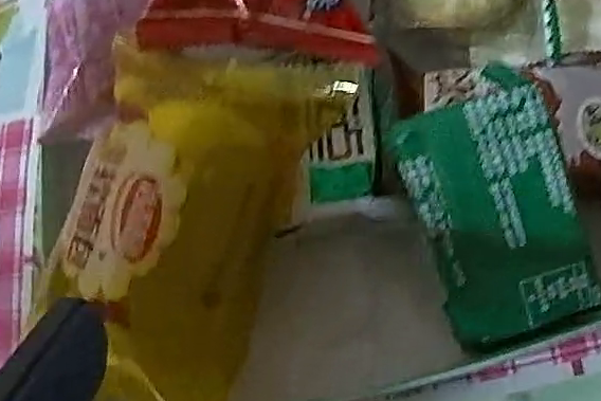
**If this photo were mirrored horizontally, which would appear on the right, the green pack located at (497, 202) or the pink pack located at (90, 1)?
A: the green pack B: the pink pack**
B

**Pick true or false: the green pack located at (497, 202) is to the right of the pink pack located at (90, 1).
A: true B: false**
A

